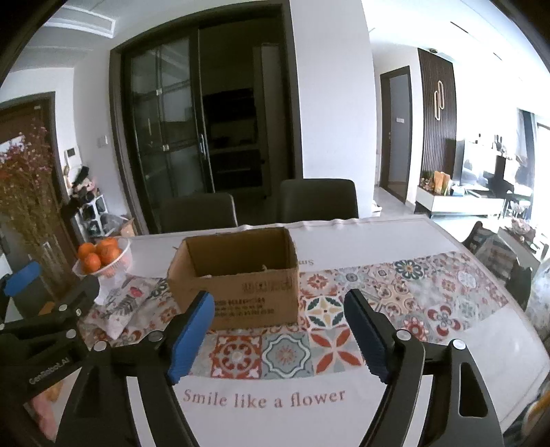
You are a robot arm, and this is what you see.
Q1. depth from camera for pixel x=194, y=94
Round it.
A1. Somewhere near 1.3 m.

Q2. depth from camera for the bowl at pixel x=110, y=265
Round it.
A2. Somewhere near 0.5 m.

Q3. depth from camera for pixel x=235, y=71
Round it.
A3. Somewhere near 1.3 m.

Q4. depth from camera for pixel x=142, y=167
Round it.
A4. Somewhere near 1.5 m.

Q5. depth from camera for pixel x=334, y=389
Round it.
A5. Somewhere near 0.3 m.

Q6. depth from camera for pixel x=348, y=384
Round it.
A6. Somewhere near 0.3 m.

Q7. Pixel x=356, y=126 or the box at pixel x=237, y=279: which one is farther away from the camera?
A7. Pixel x=356, y=126 lies farther out.

